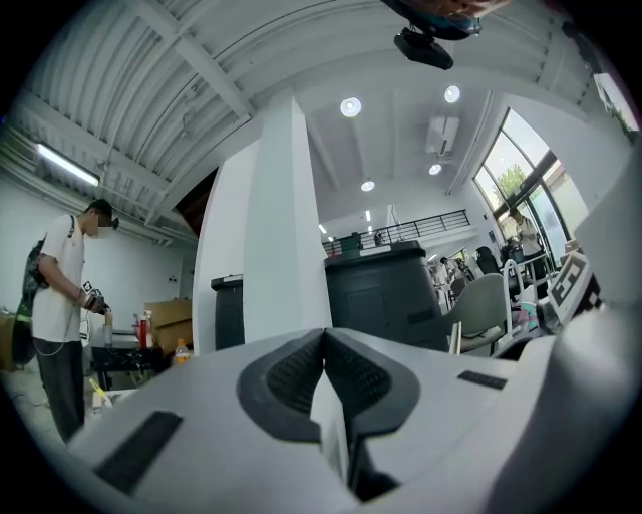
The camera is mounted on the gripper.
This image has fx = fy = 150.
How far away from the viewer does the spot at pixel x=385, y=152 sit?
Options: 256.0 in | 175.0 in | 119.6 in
175.0 in
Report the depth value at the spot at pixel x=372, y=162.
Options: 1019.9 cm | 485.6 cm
485.6 cm
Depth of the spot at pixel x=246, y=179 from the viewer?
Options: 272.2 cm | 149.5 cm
149.5 cm
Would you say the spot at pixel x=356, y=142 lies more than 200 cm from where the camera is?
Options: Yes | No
Yes
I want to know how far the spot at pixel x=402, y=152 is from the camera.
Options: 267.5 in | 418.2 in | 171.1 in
171.1 in
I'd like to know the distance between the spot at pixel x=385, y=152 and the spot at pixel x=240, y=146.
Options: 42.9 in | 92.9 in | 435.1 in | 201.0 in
201.0 in
